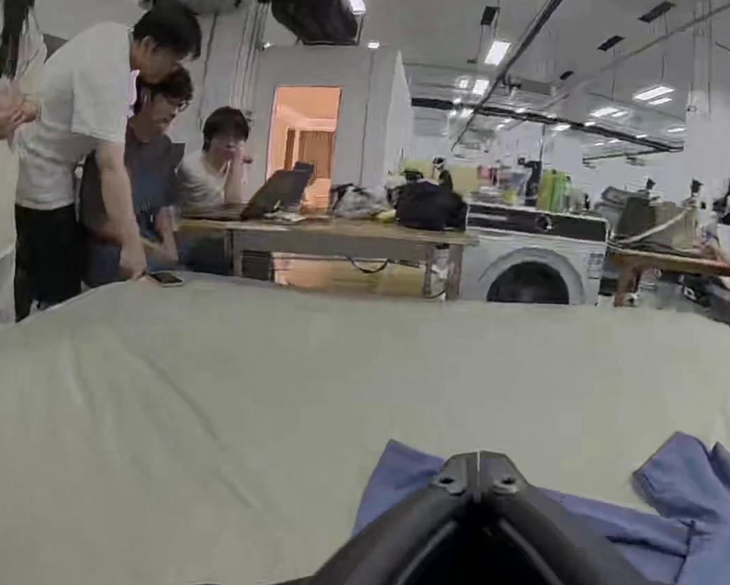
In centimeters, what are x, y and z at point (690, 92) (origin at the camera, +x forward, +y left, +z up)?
(456.1, -541.9, 360.1)

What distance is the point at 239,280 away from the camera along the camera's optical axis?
47.51 inches

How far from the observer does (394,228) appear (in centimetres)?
132.4

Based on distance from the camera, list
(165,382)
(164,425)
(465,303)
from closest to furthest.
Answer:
(164,425), (165,382), (465,303)

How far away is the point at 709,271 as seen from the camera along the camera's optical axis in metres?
1.25

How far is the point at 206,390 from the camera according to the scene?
56.7 centimetres

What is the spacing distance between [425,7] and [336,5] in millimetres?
3156

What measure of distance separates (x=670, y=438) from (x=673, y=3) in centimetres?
837.0

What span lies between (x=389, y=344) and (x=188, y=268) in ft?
3.46

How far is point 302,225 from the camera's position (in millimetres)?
1268

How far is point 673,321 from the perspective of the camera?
979 mm

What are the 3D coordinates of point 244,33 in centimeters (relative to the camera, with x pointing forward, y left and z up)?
(515.8, 209.6, 386.1)

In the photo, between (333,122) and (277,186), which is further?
(333,122)

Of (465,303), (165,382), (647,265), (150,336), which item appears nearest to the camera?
(165,382)

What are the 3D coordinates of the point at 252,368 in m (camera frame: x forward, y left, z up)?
(0.654, 0.194, -0.125)

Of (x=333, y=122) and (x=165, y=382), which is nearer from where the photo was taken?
(x=165, y=382)

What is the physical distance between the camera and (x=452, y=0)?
6302 millimetres

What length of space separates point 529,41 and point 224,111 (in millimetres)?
6042

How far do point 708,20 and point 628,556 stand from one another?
7.14m

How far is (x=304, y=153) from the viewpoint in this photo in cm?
619.3

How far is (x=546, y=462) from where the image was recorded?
426 mm

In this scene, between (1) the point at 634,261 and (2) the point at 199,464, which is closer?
(2) the point at 199,464

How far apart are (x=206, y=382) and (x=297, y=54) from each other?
6509 millimetres
